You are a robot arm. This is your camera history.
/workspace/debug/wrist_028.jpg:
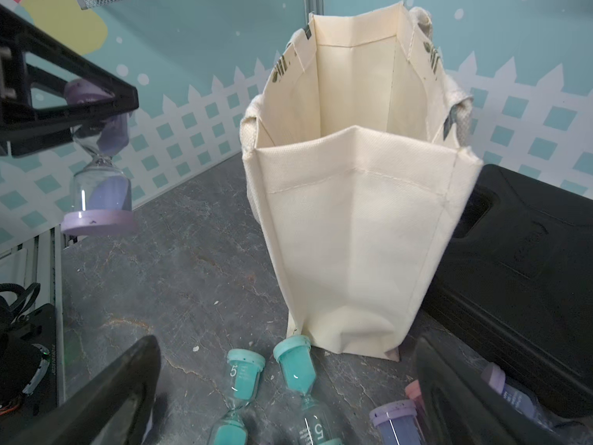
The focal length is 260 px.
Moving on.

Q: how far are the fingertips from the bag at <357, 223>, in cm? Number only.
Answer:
10.8
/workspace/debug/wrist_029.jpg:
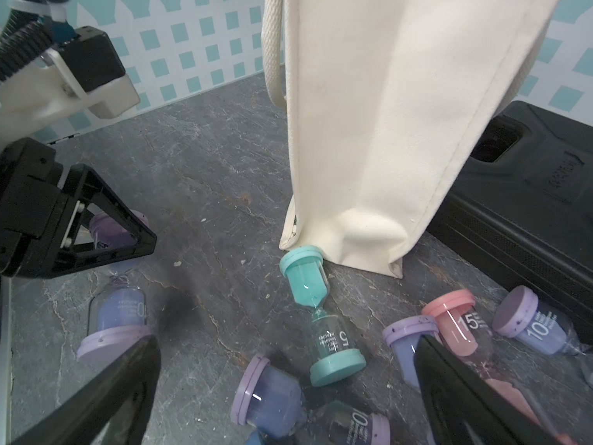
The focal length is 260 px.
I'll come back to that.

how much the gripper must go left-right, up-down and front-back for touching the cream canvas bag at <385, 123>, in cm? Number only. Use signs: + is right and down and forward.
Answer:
[+6.7, -5.6, +12.6]
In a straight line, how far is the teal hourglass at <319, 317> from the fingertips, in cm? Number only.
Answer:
13.2
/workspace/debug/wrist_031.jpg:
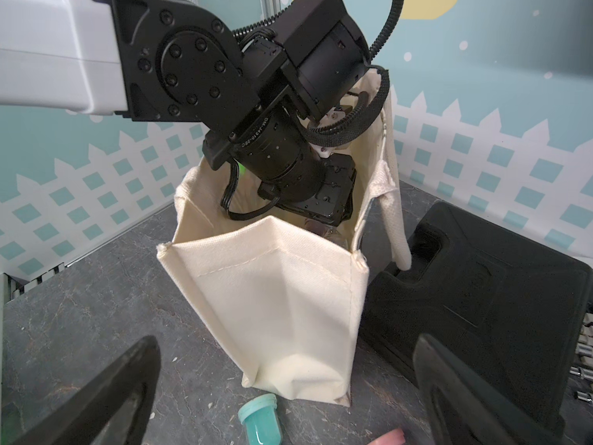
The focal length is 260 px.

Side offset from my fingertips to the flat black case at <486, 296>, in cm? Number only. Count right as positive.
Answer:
+22.8
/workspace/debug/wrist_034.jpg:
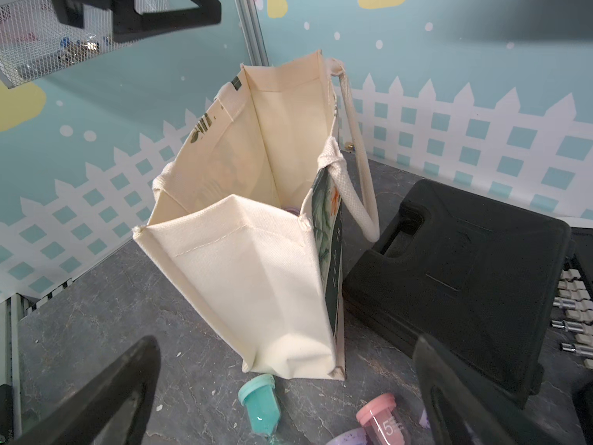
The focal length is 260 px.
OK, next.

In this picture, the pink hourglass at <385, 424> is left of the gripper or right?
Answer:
right
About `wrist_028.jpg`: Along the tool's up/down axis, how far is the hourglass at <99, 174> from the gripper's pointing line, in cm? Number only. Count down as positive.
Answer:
-2.5
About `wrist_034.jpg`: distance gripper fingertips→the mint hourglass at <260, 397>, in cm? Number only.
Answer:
24.7
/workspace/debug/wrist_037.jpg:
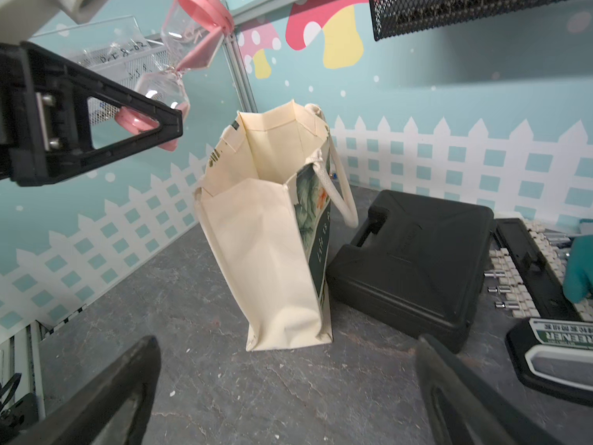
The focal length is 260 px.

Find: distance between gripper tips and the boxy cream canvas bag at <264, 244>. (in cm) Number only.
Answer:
22.7
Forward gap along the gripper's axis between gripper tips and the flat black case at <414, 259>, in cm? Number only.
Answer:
24.7
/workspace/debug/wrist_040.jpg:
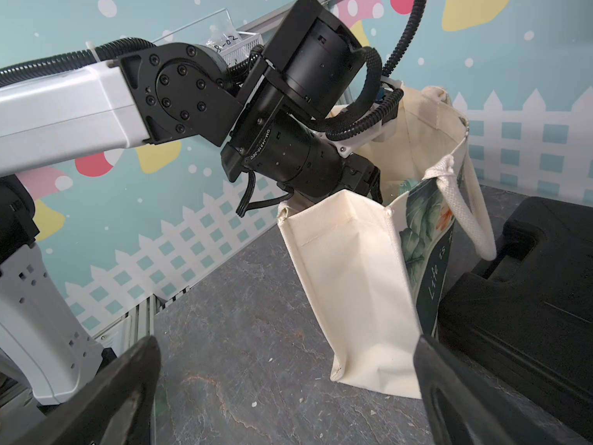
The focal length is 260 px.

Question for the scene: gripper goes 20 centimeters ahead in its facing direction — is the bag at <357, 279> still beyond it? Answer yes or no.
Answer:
no
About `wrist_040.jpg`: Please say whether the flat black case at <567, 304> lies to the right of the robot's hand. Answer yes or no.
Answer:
yes
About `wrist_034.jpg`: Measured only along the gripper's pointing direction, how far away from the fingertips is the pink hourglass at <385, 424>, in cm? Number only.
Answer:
7.6
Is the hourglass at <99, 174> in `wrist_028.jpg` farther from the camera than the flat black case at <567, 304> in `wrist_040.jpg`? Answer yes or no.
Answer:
no
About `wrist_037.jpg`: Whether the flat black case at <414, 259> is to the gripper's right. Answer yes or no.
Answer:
yes
